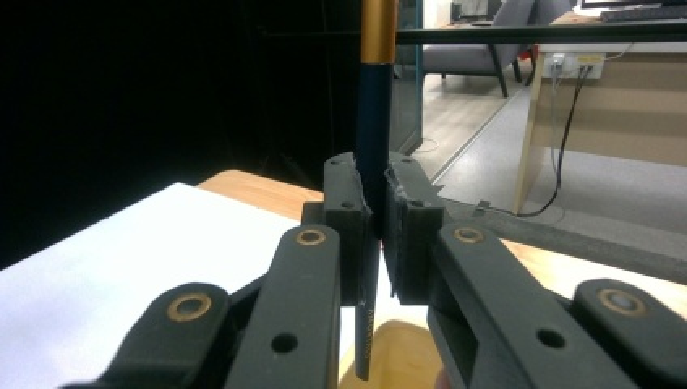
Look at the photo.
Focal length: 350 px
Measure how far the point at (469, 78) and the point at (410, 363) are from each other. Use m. 4.046 meters
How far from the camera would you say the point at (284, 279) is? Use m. 0.062 meters
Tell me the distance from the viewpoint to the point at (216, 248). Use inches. 17.1 inches
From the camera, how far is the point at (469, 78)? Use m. 3.776 meters
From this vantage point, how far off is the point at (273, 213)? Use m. 0.493 meters
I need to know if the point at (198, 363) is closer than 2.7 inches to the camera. Yes
